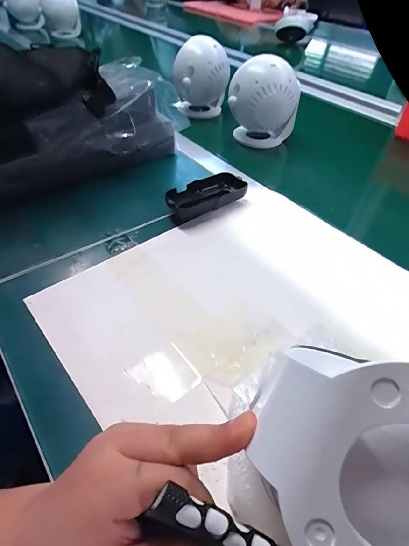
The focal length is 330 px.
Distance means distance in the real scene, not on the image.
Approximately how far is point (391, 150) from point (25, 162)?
0.685 meters

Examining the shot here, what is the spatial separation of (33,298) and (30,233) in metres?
0.224

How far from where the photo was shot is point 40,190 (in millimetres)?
464

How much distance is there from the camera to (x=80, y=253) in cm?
38.2

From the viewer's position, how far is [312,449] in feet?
0.428

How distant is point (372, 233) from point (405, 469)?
84.6cm

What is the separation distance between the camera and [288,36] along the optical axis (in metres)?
1.113

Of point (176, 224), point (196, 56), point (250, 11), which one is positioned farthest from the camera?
point (250, 11)

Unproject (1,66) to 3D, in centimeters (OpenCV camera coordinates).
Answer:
(-25.8, -26.2, 42.3)

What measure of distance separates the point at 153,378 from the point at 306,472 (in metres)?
0.174

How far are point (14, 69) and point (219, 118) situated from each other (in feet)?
1.326

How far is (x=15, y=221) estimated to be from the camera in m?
0.485

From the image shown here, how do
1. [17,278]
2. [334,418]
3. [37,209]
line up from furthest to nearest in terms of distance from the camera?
[37,209] → [17,278] → [334,418]

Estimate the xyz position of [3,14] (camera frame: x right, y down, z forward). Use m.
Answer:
(-0.905, -1.166, 1.502)

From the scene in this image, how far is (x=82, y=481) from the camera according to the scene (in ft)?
0.508

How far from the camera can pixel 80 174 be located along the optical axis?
477 millimetres

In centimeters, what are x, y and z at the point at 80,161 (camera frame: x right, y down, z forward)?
(-16.9, -15.1, 45.2)

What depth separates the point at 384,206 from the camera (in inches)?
32.01

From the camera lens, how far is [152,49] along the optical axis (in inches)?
83.04

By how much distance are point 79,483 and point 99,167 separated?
423 mm

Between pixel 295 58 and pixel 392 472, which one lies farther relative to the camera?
pixel 295 58

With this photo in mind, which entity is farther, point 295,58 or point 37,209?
point 295,58

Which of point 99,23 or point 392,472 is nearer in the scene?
point 392,472
